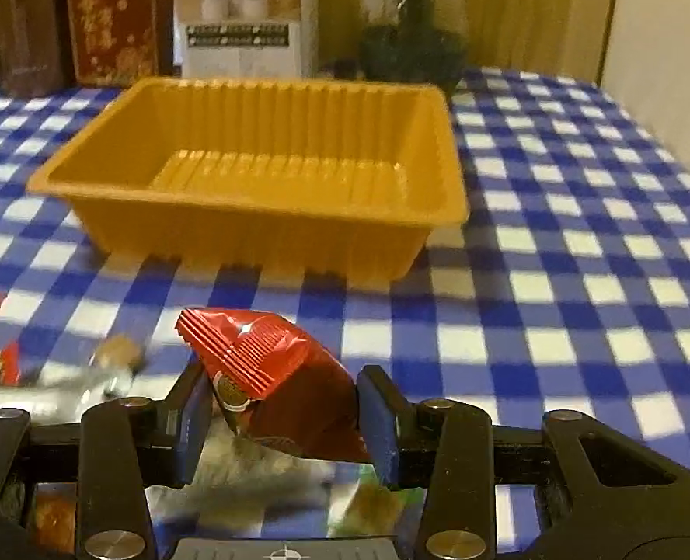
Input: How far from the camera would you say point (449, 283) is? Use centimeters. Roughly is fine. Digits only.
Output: 37
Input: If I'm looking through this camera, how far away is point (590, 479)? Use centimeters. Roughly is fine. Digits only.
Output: 7
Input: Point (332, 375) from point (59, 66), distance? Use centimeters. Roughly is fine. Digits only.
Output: 64
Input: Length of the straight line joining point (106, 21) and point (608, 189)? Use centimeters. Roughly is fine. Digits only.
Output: 56
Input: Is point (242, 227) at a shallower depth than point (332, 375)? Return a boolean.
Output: false
